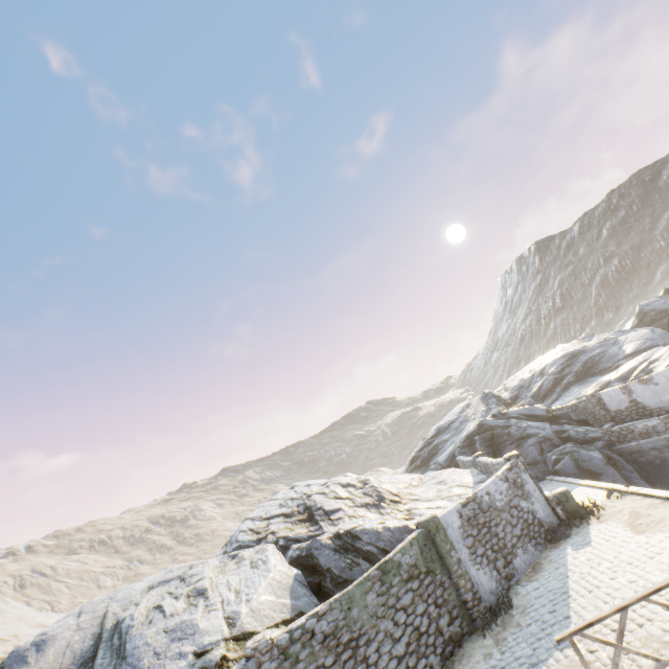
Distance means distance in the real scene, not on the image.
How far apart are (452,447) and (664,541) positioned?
770 inches

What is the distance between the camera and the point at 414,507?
59.8 feet

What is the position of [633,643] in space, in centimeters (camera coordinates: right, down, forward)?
(646, 667, 722)

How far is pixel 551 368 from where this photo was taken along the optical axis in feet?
109

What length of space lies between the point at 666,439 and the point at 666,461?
1.38 meters

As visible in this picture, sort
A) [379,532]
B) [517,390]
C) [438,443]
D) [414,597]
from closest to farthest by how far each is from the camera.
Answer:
1. [414,597]
2. [379,532]
3. [438,443]
4. [517,390]

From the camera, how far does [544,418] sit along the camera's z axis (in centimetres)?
2394

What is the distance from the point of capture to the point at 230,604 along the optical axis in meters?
10.4

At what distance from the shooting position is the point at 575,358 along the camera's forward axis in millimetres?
32719

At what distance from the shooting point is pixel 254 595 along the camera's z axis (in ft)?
35.0

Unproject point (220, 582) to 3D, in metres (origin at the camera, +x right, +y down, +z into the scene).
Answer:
(-4.00, 8.67, 11.68)

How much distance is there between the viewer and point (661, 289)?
7575cm

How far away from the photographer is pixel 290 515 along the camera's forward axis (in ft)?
63.5

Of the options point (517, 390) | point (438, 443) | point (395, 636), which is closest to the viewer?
point (395, 636)

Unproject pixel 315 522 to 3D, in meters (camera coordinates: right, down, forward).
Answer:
(-1.02, 9.94, 17.72)

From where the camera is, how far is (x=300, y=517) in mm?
18969

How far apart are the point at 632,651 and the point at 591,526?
25.6 feet

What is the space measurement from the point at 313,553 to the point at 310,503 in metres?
6.76

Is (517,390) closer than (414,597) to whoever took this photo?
No

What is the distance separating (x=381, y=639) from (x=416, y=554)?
8.13 ft

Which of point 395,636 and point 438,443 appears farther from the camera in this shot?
point 438,443

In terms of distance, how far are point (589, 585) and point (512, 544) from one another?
9.64 ft

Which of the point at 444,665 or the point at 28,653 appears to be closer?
the point at 444,665
